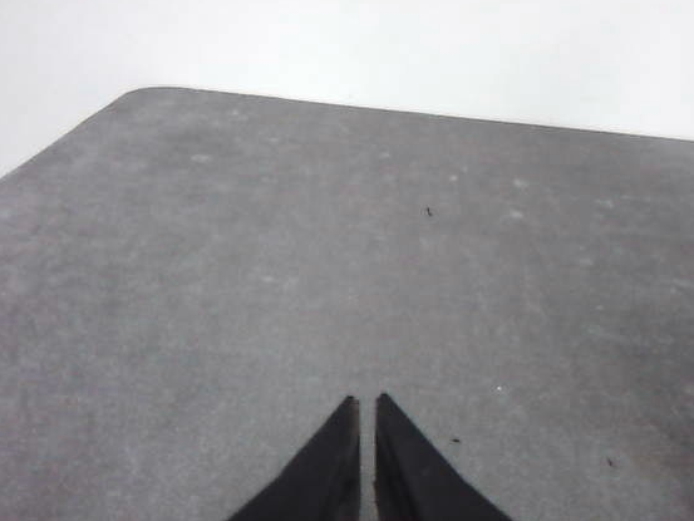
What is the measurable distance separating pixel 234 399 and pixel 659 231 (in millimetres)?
389

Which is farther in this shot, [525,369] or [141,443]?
[525,369]

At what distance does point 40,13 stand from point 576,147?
62.5 centimetres

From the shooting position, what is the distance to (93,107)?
72.0cm

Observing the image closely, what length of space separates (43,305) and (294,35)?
0.454 metres

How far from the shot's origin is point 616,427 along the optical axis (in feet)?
0.931

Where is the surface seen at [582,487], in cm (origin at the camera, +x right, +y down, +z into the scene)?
(10.6, 10.2, 25.1)

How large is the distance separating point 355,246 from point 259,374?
0.148m

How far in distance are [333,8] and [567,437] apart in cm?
54.1

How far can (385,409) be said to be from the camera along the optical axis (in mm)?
113

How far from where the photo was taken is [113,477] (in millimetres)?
240

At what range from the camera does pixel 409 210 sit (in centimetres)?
47.5

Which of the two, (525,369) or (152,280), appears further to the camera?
(152,280)

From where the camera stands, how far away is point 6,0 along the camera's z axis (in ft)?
2.157

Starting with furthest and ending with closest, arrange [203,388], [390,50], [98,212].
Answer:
[390,50]
[98,212]
[203,388]

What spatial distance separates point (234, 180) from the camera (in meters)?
0.499

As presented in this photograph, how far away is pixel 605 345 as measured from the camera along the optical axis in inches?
13.41

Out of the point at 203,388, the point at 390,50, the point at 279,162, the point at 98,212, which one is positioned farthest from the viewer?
the point at 390,50

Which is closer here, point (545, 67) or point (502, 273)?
point (502, 273)

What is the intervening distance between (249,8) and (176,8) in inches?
3.21

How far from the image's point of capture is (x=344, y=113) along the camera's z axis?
68.4cm

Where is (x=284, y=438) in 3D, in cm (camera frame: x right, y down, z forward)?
(-2.9, 8.2, 26.3)

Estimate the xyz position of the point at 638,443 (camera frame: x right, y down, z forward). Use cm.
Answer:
(14.4, 9.1, 27.5)
